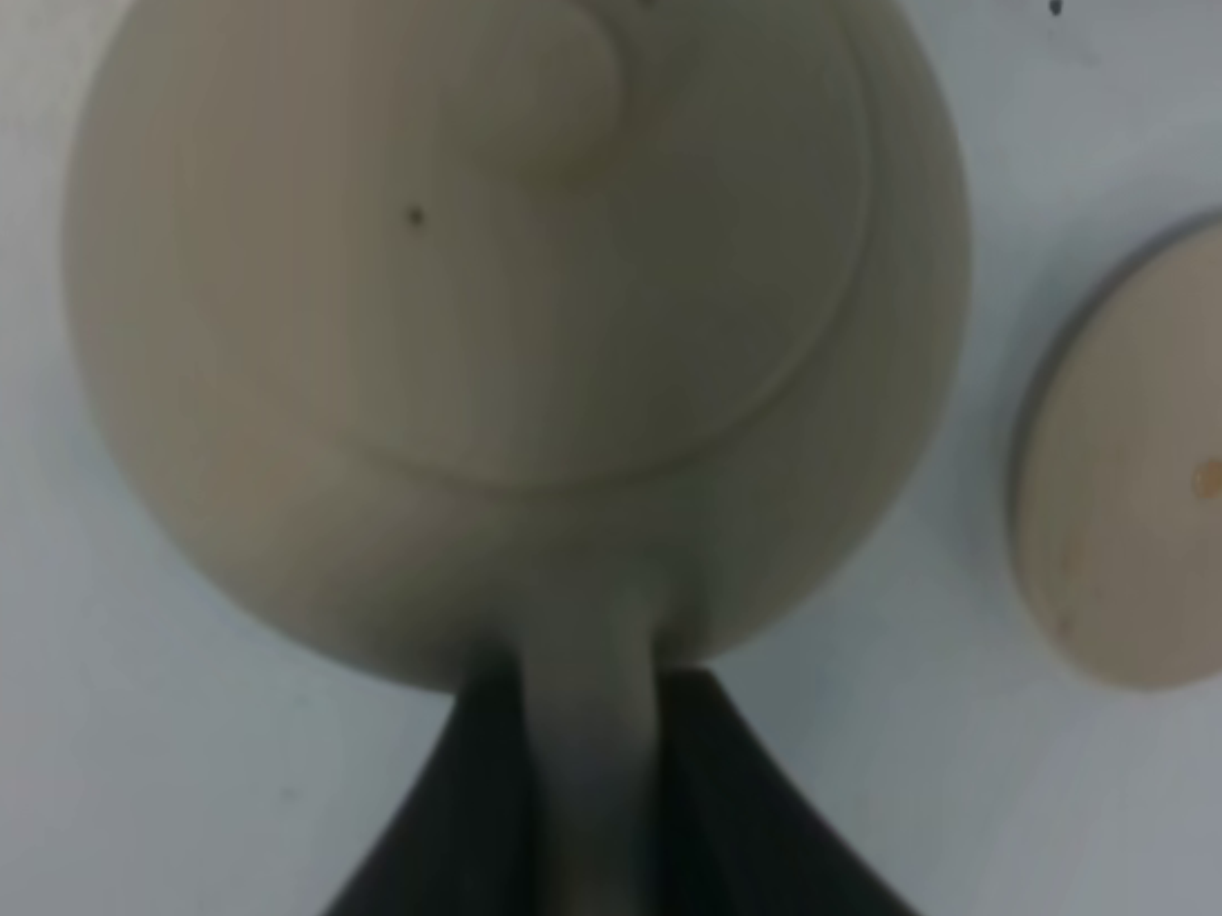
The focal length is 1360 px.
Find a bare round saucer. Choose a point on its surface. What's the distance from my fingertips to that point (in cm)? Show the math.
Where the fingertips would meet: at (562, 731), depth ≈ 12.0 cm
Bare round saucer: at (1144, 461), depth ≈ 30.1 cm
Ahead = object depth - fingertip depth = 30.1 - 12.0 = 18.1 cm
Right of the fingertips ≈ 13.2 cm
Down from the fingertips ≈ -1.5 cm
Total distance = sqrt(ahead^2 + right^2 + down^2) = sqrt(18.1^2 + 13.2^2 + (-1.5)^2) = 22.5 cm
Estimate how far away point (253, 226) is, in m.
0.21
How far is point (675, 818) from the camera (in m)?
0.10
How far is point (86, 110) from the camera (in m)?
0.21
